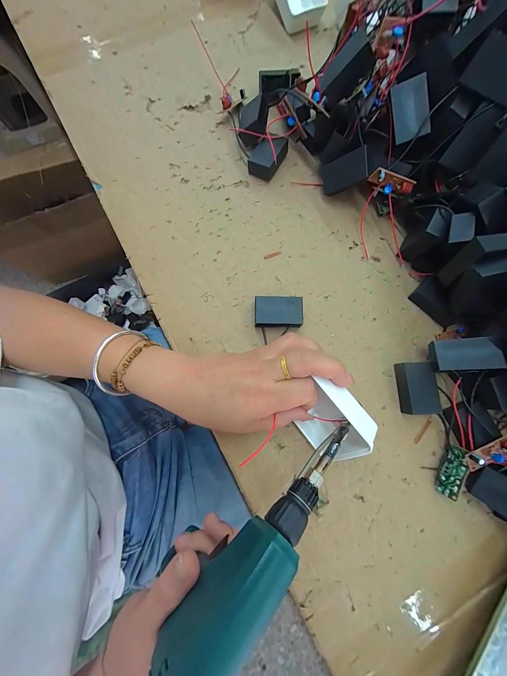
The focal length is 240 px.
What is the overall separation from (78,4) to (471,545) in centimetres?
81.0

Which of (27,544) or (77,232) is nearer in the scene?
(27,544)

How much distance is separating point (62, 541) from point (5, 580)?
0.033 meters

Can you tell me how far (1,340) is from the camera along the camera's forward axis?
0.684ft

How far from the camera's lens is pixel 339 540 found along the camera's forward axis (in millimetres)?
206

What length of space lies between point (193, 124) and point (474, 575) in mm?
554

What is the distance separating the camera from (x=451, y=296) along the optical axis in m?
0.219

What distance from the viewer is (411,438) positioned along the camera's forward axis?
226 millimetres

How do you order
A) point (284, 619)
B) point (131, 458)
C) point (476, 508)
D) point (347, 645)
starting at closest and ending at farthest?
point (347, 645) < point (476, 508) < point (131, 458) < point (284, 619)

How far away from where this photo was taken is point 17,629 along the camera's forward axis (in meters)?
0.138

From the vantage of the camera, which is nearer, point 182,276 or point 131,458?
point 182,276

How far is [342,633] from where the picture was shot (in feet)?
0.633

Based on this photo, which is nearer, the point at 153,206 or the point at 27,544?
the point at 27,544

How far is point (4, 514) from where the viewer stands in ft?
0.491

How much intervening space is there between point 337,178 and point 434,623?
0.414m

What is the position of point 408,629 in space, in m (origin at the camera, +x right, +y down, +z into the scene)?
(0.127, 0.238, 0.192)

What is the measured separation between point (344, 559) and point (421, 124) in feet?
1.296

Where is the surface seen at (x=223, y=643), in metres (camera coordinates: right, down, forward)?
(-0.014, 0.148, 0.114)

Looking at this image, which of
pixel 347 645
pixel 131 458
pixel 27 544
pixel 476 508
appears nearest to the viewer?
pixel 27 544

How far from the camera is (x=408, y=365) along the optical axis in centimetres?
22.4

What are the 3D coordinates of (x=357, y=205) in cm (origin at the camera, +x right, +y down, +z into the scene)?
(12.2, -15.6, 27.7)

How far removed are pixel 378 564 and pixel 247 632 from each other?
0.148 meters

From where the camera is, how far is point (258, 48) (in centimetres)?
31.6
